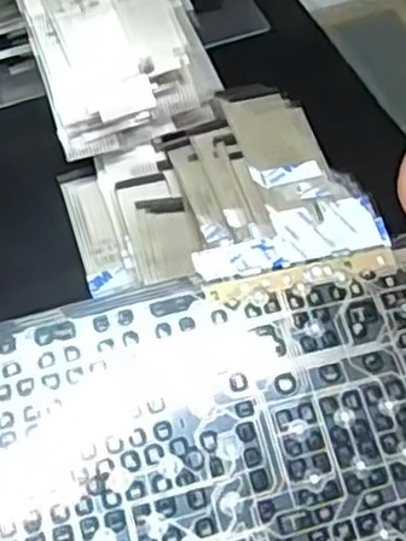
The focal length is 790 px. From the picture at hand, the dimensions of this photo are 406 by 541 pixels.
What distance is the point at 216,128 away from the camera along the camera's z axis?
39.9 centimetres

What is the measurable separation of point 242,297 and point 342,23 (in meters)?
0.244

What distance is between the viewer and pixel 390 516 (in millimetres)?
302

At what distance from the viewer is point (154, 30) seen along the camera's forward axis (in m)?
0.385

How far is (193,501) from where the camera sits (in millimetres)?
304

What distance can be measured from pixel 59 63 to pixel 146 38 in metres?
0.044

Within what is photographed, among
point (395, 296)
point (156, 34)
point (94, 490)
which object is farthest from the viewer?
point (156, 34)

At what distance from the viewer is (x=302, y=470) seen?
0.308 meters

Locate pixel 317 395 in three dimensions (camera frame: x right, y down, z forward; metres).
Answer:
(0.046, 0.049, 0.318)

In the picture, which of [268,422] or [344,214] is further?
[344,214]

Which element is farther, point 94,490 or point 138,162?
point 138,162

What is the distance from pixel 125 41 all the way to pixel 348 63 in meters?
0.163

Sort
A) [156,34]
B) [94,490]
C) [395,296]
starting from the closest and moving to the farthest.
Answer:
[94,490], [395,296], [156,34]

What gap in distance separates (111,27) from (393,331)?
0.644 feet

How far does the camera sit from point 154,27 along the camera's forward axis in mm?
385

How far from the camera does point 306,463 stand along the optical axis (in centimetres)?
30.9

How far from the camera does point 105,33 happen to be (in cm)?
38.0

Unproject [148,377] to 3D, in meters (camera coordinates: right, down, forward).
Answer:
(-0.021, 0.042, 0.321)

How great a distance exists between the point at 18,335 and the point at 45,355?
0.014 meters

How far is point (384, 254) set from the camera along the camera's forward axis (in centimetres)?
34.9

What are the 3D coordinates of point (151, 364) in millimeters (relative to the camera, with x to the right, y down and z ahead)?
(-20, 37, 323)

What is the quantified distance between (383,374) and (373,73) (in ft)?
0.734

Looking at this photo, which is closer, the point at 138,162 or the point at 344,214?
the point at 344,214
